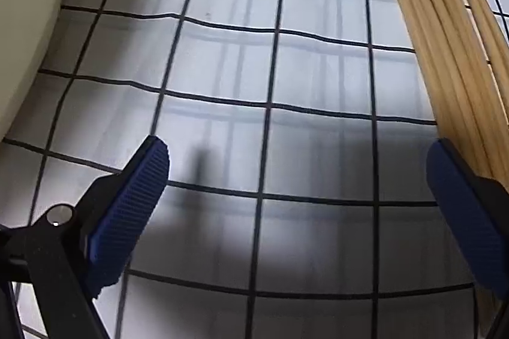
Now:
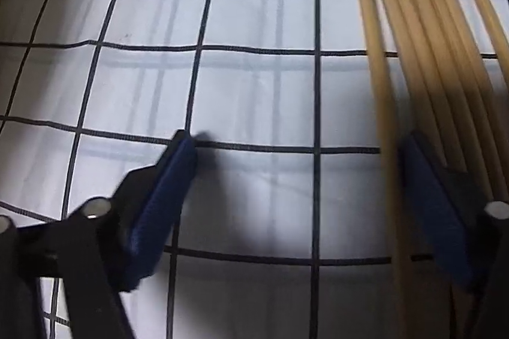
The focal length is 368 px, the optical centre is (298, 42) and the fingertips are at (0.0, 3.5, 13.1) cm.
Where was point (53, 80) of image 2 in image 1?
[132, 45]
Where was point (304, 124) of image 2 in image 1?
[364, 100]
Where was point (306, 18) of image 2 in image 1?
[359, 18]
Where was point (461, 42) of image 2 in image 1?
[473, 51]
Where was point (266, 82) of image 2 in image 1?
[332, 64]
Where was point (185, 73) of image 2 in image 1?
[265, 50]
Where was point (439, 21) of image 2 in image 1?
[458, 34]
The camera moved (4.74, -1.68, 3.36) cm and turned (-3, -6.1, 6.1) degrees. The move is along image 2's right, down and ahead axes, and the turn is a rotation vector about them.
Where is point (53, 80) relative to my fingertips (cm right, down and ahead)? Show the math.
Match in image 1: (132, 45)
Lens distortion: too large to triangulate
Depth ~ 13.7 cm
Right of the camera ~ -10.9 cm
Down from the camera ~ 1.7 cm
From the fingertips = (right, down, depth) - fingertips = (-10.9, 1.7, 13.7) - (0.0, 3.5, 13.1) = (-10.9, -1.8, 0.6) cm
Would closing now pinch that exact spot? no
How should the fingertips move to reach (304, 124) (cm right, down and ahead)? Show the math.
Match in image 1: (364, 100)
Lens distortion: small
Corrected for the turn = (364, 100) rotated by (3, 6.1, -6.1) degrees = (410, 72)
Disparity in x = 410 - 304 = 106 px
Pixels from centre = 410 - 298 = 112 px
Depth = (focal length * move right - pixels from centre * move ahead) / disparity = (368 * 4.74 - 112 * 3.36) / 106 = (1744.32 - 376.32) / 106 = 1368 / 106 = 12.9 cm
Right of the camera = (x - centre x) * depth / focal length = (304 - 298) * 12.9 / 368 = 0.2 cm
Down from the camera = (y - centre y) * depth / focal length = (124 - 42) * 12.9 / 368 = 2.9 cm
From the fingertips = (right, down, depth) - fingertips = (0.2, 2.9, 12.9) - (0.0, 3.5, 13.1) = (0.2, -0.6, -0.2) cm
Would closing now pinch that exact spot? yes
